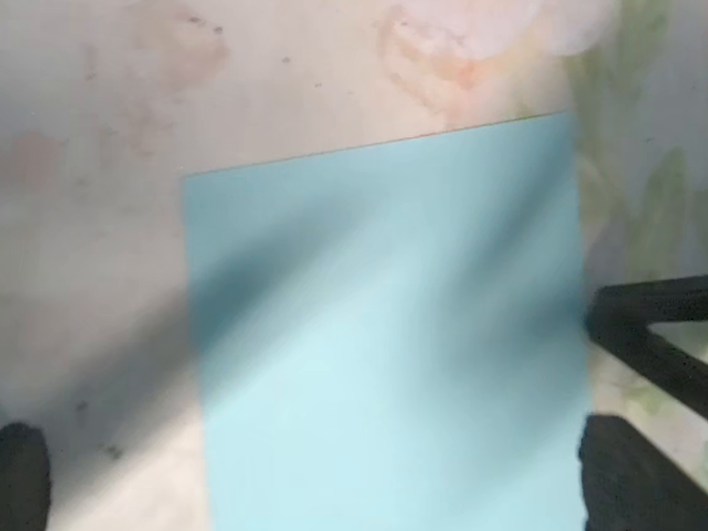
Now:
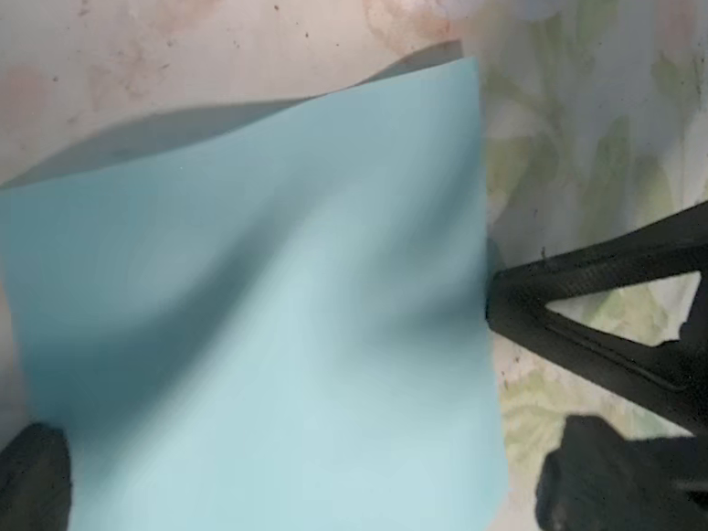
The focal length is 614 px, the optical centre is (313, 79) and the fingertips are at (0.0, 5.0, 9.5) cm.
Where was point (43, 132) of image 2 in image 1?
[53, 193]
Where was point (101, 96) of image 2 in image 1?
[110, 156]
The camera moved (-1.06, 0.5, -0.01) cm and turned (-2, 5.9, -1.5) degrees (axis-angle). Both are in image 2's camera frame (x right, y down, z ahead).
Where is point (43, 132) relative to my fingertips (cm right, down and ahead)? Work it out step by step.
Match in image 1: (53, 193)
Lens distortion: small
Corrected for the turn = (53, 193) rotated by (2, -5.9, 1.5) degrees = (-26, 168)
Shift in x = -26 - 43 = -69 px
Pixels from centre = -26 - 313 = -339 px
Depth = (focal length * move right - pixels from centre * move ahead) / shift = (614 * (-1.06) - (-339) * (-0.01)) / (-69) = (-650.84 - 3.39) / (-69) = -654.23 / (-69) = 9.5 cm
Right of the camera = (x - centre x) * depth / focal length = (43 - 313) * 9.5 / 614 = -4.2 cm
Down from the camera = (y - centre y) * depth / focal length = (132 - 79) * 9.5 / 614 = 0.8 cm
From the fingertips = (right, down, depth) - fingertips = (-4.2, 0.8, 9.5) - (0.0, 5.0, 9.5) = (-4.2, -4.2, 0.0) cm
If I closed now, would that point be between the fingertips? no
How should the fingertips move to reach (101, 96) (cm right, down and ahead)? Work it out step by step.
Match in image 1: (110, 156)
Lens distortion: small
Corrected for the turn = (110, 156) rotated by (2, -5.9, 1.5) degrees = (36, 131)
Shift in x = 36 - 101 = -65 px
Pixels from centre = 36 - 313 = -277 px
Depth = (focal length * move right - pixels from centre * move ahead) / shift = (614 * (-1.06) - (-277) * (-0.01)) / (-65) = (-650.84 - 2.77) / (-65) = -653.61 / (-65) = 10.1 cm
Right of the camera = (x - centre x) * depth / focal length = (101 - 313) * 10.1 / 614 = -3.5 cm
Down from the camera = (y - centre y) * depth / focal length = (96 - 79) * 10.1 / 614 = 0.3 cm
From the fingertips = (right, down, depth) - fingertips = (-3.5, 0.3, 10.1) - (0.0, 5.0, 9.5) = (-3.5, -4.7, 0.6) cm
If I closed now, would that point be between the fingertips? no
